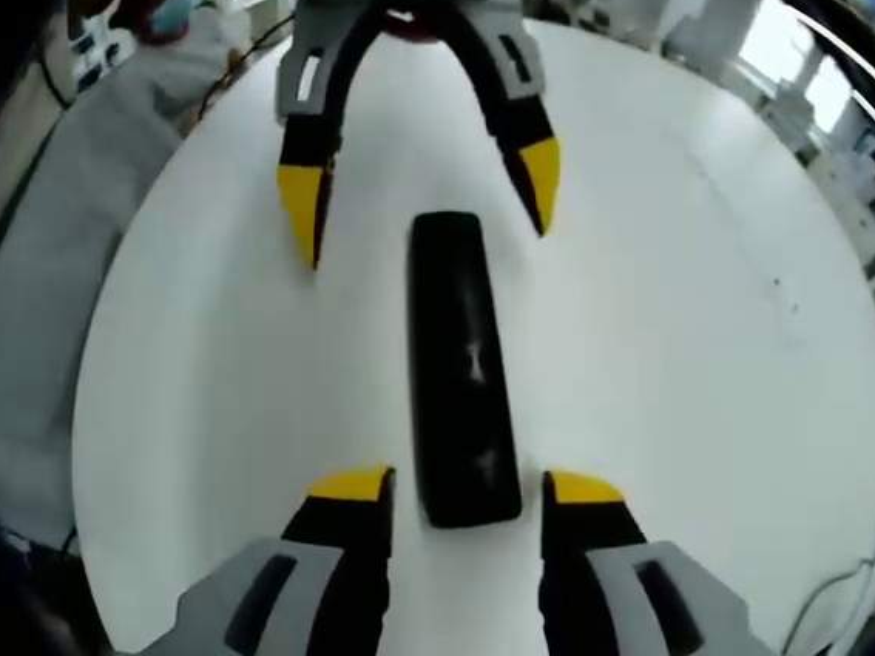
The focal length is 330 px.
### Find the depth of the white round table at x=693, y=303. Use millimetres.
Roughly 174 millimetres.

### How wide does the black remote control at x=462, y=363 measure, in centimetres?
Probably around 3.8 centimetres.

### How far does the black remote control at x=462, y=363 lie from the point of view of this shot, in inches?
I'd say 5.2 inches.

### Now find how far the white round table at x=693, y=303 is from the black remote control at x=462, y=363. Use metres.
About 0.158 metres.

